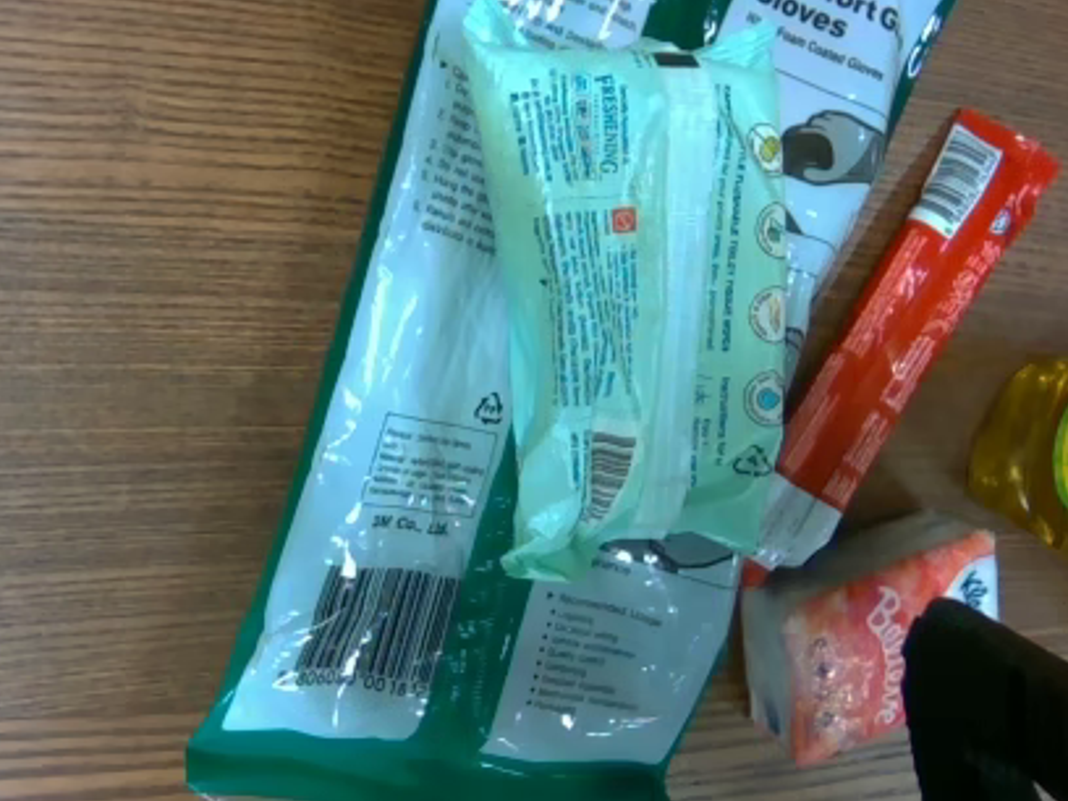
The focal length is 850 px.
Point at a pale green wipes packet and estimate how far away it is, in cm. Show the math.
Location: (632, 140)
Edge pixels: (620, 50), (649, 536)
Size in pixels = √((649 - 620)² + (536 - 50)²) = 487 px
Physical size ≈ 11.0 cm
Distance from the camera = focal length · physical size / size in pixels = 850 · 11.0 / 487 = 19.2 cm
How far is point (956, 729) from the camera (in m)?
0.08
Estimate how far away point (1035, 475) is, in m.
0.25
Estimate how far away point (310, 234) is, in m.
0.20
